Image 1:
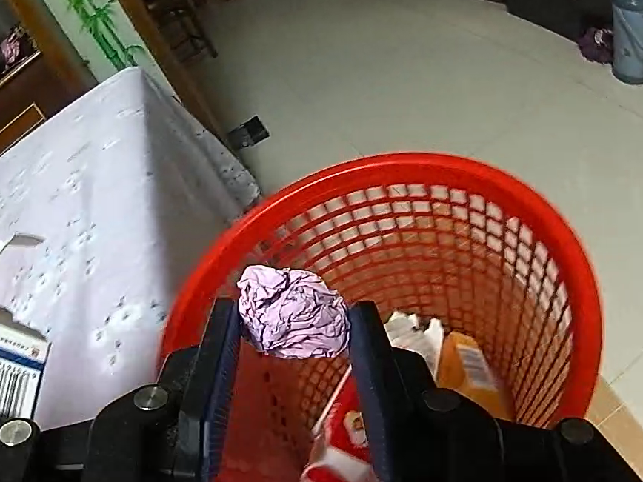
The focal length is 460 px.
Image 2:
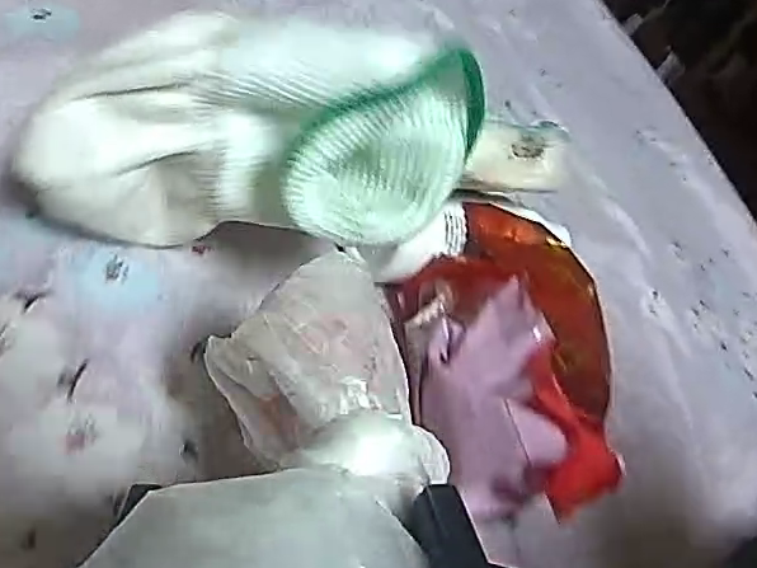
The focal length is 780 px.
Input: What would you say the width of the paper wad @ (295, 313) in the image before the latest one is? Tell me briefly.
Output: Just about 27 millimeters.
